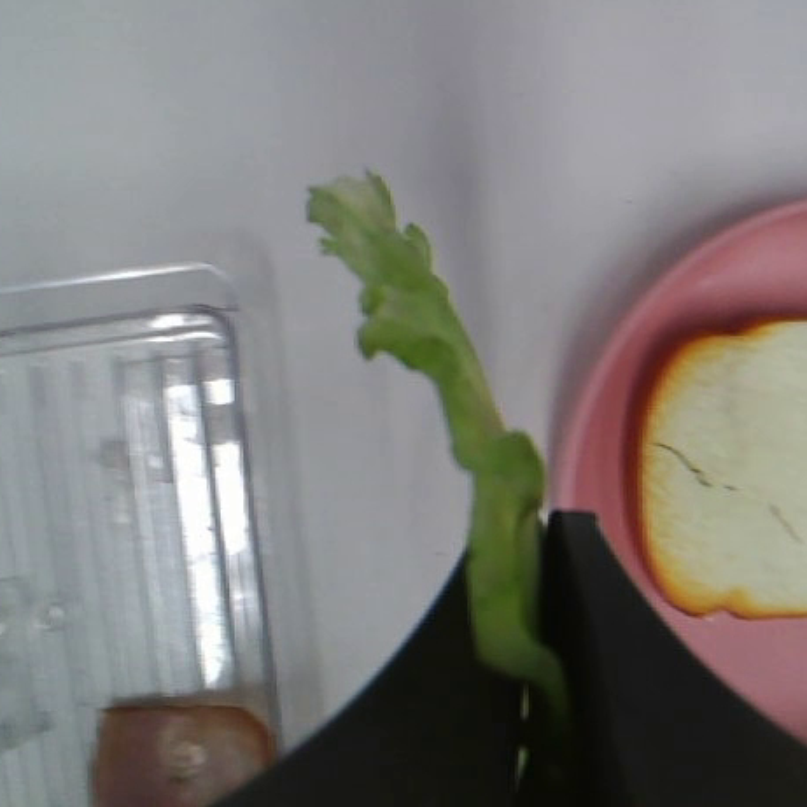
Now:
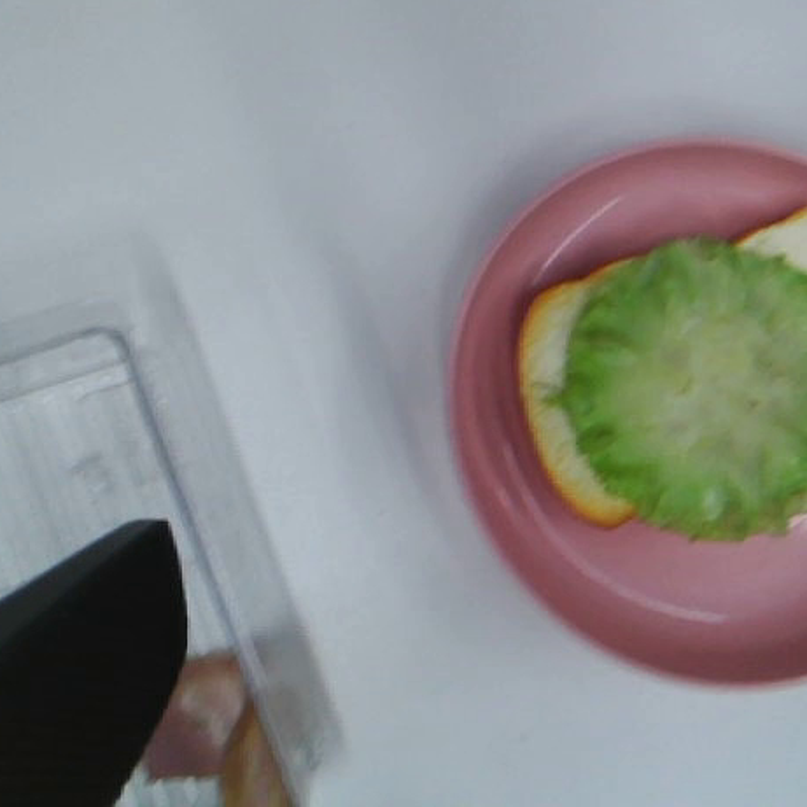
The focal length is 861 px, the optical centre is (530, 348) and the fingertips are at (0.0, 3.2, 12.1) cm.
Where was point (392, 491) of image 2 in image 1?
[463, 528]
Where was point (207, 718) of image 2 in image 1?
[193, 773]
